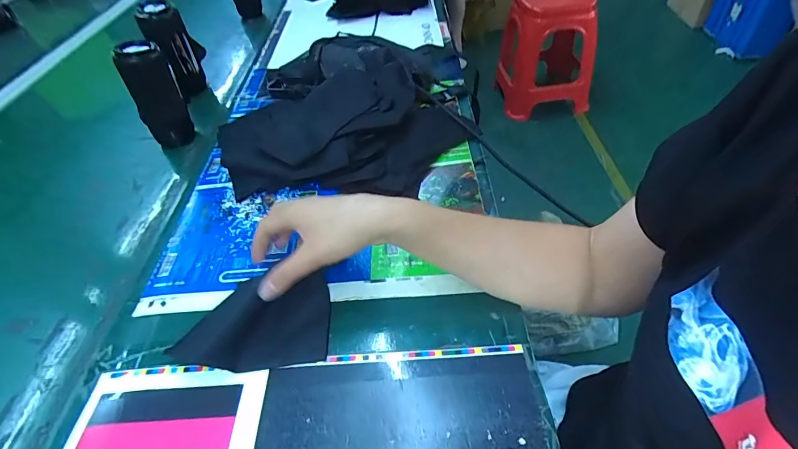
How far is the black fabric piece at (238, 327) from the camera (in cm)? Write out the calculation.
Endpoints: (165, 352), (329, 329)
True span ≈ 15.4 cm
Apparent span = √((329 − 165)² + (352 − 329)²) = 166 px
Focal length ≈ 400 px
Depth = focal length × true span / apparent span = 400 × 15.4 / 166 = 37.1 cm
